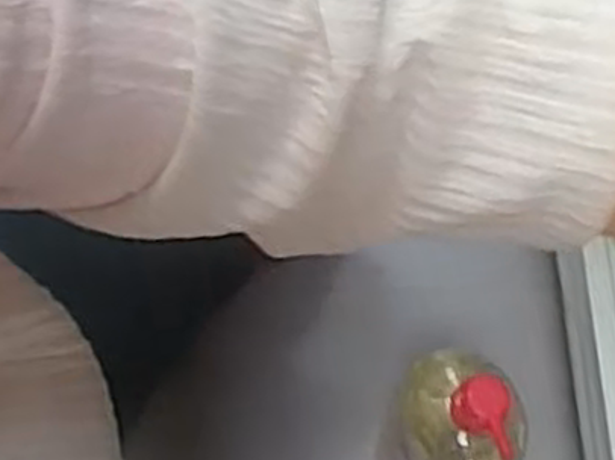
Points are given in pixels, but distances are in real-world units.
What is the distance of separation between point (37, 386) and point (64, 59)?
0.126 metres

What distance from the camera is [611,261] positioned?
0.774 m

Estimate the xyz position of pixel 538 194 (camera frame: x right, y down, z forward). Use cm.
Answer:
(6.2, -1.0, 31.1)

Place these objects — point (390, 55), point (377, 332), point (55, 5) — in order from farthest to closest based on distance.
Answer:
1. point (377, 332)
2. point (390, 55)
3. point (55, 5)

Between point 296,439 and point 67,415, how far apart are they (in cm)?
59.3

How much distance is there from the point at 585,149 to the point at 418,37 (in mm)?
53

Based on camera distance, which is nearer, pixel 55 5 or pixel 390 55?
pixel 55 5

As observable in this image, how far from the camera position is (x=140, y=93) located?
0.874 feet

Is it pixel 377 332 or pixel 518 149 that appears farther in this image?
pixel 377 332

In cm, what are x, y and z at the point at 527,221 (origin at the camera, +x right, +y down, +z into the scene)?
(6.1, -0.2, 32.2)

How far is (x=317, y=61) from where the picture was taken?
0.288 metres

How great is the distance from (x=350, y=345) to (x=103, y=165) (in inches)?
26.72

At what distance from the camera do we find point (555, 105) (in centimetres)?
30.0

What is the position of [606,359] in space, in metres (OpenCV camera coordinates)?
(0.201, 0.087, 0.783)

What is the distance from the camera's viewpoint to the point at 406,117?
304mm

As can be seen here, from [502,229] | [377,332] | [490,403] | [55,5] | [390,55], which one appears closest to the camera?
[55,5]

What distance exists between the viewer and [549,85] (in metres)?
0.300

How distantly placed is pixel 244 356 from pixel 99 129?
68.6cm

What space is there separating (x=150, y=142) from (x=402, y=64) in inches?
2.62

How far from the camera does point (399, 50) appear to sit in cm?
29.2

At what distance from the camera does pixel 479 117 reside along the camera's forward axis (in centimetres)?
30.4

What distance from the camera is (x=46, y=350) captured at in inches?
13.70
